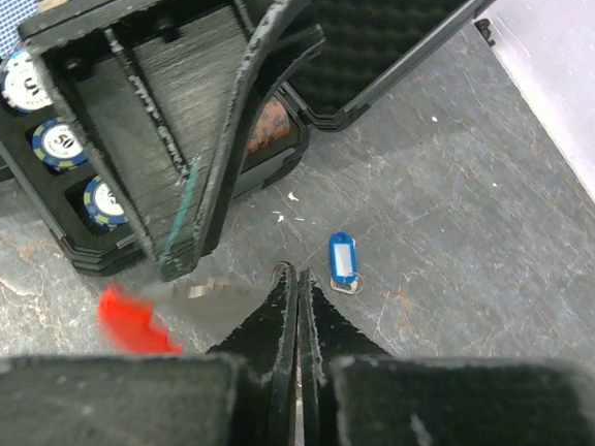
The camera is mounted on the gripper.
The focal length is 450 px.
Q: What's the depth of the spot at 568,100 in this frame, in millimetres?
A: Approximately 536 millimeters.
Q: Compute the depth of the spot at 517,11 in camera coordinates. (Unit: millimetres)
A: Around 558 millimeters.
Q: In this image, is the spot at 497,136 over 810 millimeters away from the camera? (yes/no)
A: No
Q: the spot at 94,134 or the spot at 351,54 nearer to camera
A: The spot at 94,134 is in front.
